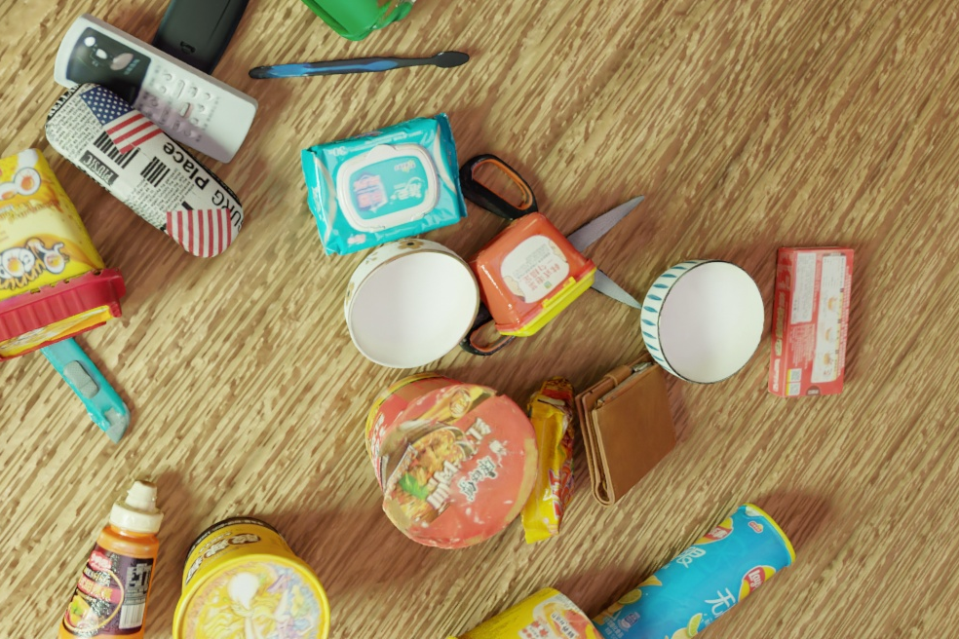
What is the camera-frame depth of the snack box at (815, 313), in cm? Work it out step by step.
Edges: (815, 248), (805, 395)
True size across the line of sight: about 15.1 cm
Size in the image = sqrt((815 - 805)^2 + (395 - 248)^2) = 147 px
Focal length: about 890 px
Depth = focal length * true size / size in the image = 890 * 15.1 / 147 = 91.4 cm
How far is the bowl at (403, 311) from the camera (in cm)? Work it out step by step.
Edges: (343, 303), (480, 303)
True size across the line of sight: about 11.5 cm
Size in the image = 480 - 343 = 137 px
Depth = focal length * true size / size in the image = 890 * 11.5 / 137 = 74.7 cm
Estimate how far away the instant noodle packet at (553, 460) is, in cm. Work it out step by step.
Edges: (553, 377), (544, 540)
True size across the line of sight: about 14.6 cm
Size in the image = sqrt((553 - 544)^2 + (540 - 377)^2) = 163 px
Depth = focal length * true size / size in the image = 890 * 14.6 / 163 = 79.7 cm
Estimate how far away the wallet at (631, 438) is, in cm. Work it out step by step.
Edges: (646, 354), (604, 504)
True size across the line of sight: about 14.5 cm
Size in the image = sqrt((646 - 604)^2 + (504 - 354)^2) = 156 px
Depth = focal length * true size / size in the image = 890 * 14.5 / 156 = 82.7 cm
